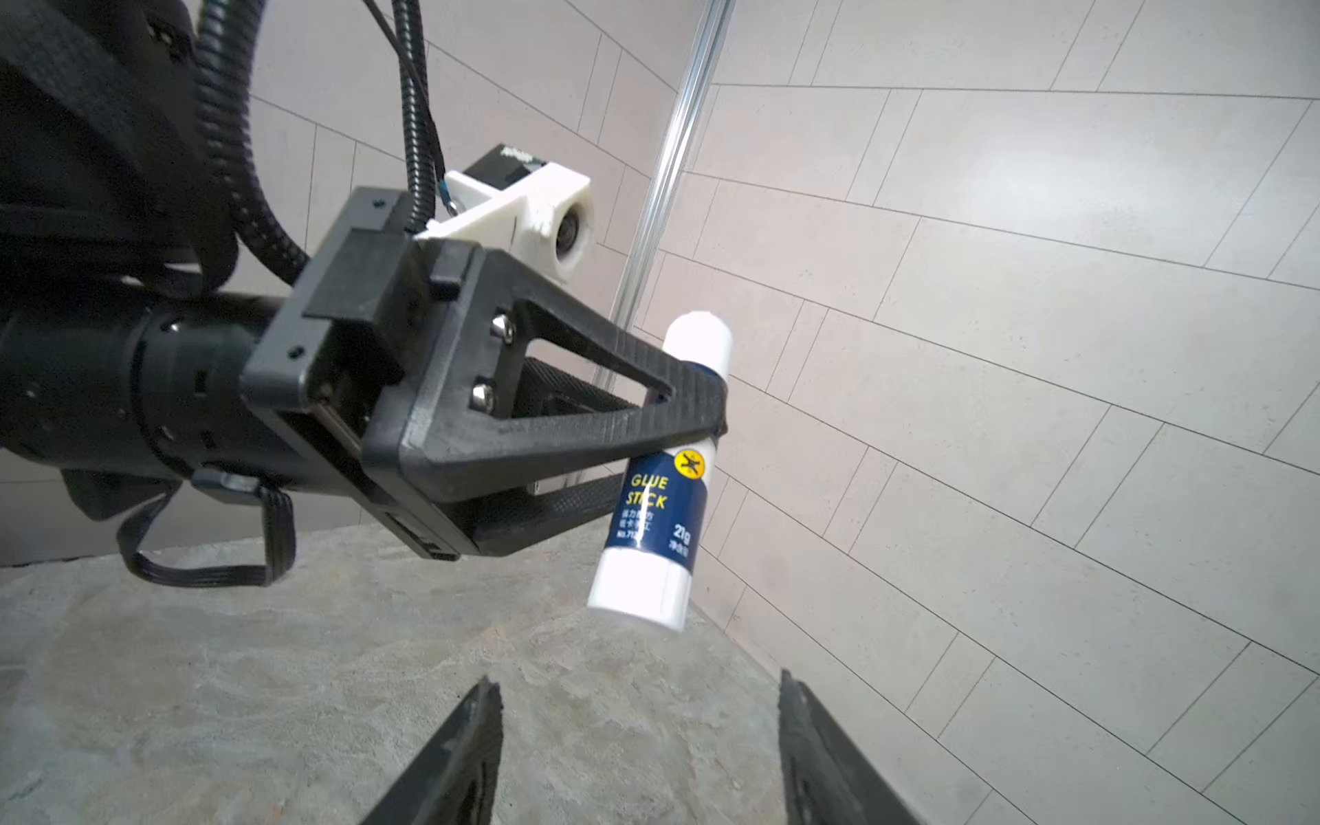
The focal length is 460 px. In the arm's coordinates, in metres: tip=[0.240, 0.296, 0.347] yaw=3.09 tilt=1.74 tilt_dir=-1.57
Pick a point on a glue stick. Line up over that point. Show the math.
Glue stick: at (657, 514)
Spot straight below the gripper: below the picture
Offset right in the picture ≈ -0.001 m
Offset up in the picture ≈ 0.035 m
Picture right, in the arm's axes = (cos(yaw), sin(yaw)) = (cos(3.09), sin(3.09)) = (-0.999, 0.052)
Picture up, in the arm's axes = (-sin(yaw), cos(yaw)) = (-0.052, -0.999)
Move = offset right × picture right + offset up × picture up = -0.001 × (-0.999, 0.052) + 0.035 × (-0.052, -0.999) = (-0.001, -0.035) m
Target = tip + move = (0.240, 0.296) + (-0.001, -0.035) = (0.239, 0.261) m
Distance to move = √((-0.001)² + (-0.035)²) = 0.035 m
Lined up before moving (within 0.02 m)? 0.035 ≥ 0.02, so no
